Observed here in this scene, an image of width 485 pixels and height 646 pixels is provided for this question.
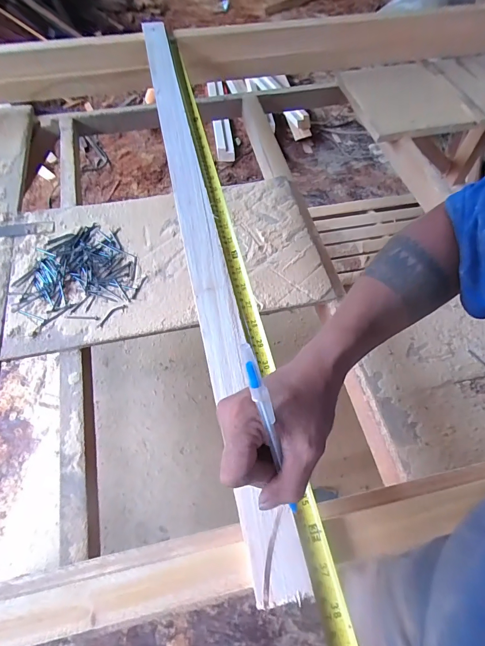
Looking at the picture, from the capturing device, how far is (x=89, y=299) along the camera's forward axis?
557mm

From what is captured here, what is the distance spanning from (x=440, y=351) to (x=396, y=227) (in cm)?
71.8

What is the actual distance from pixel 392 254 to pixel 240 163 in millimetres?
1858

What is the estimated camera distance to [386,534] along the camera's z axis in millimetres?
291

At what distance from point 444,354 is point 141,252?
516 millimetres

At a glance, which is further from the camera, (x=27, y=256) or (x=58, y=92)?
(x=58, y=92)

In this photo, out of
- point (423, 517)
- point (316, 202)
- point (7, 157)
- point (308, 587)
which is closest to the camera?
point (308, 587)

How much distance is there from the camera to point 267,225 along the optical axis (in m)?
0.642

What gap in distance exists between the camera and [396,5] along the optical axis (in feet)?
5.384

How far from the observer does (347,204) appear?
1164mm

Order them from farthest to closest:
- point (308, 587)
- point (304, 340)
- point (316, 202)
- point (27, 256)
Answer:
point (316, 202)
point (304, 340)
point (27, 256)
point (308, 587)

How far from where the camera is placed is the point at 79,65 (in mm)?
845

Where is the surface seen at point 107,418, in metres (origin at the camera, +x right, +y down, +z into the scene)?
(-0.475, 0.338, 1.238)

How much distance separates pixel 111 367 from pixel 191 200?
1.062m

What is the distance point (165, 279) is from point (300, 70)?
68.5 centimetres

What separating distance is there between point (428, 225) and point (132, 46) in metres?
0.795

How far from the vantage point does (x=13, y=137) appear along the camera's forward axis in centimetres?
75.3

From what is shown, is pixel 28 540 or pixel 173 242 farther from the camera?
pixel 28 540

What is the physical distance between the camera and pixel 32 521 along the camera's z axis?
1086mm

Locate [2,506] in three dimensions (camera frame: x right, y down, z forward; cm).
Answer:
(-77.2, 59.1, 112.6)

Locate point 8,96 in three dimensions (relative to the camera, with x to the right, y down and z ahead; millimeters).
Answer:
(-549, -531, 822)

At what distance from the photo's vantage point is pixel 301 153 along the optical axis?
2024 mm

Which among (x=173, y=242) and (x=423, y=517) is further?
(x=173, y=242)
